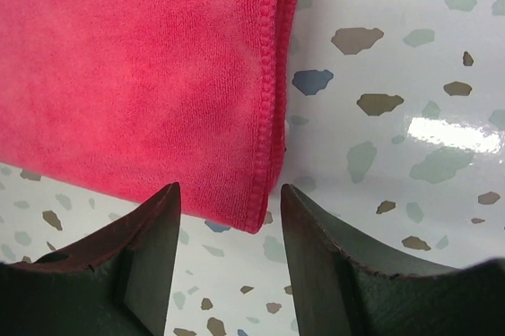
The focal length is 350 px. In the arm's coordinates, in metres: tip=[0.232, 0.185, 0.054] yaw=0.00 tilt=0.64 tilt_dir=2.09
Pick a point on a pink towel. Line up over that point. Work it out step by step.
Pink towel: pixel (113, 59)
Where the gripper would land: (245, 174)
Error right in the picture ≈ -0.074 m
Error up in the picture ≈ 0.052 m
Picture right, in the arm's axes = (cos(yaw), sin(yaw)) = (cos(0.00), sin(0.00)) = (1.000, 0.000)
Picture up, in the arm's axes = (-sin(yaw), cos(yaw)) = (0.000, 1.000)
Move = error right × picture right + error up × picture up = -0.074 × (1.000, 0.000) + 0.052 × (0.000, 1.000) = (-0.074, 0.052) m
Target = tip + move = (0.232, 0.185) + (-0.074, 0.052) = (0.158, 0.237) m
Length of the move = √((-0.074)² + 0.052²) = 0.090 m
Lined up already (within 0.02 m)? 0.090 ≥ 0.02, so no
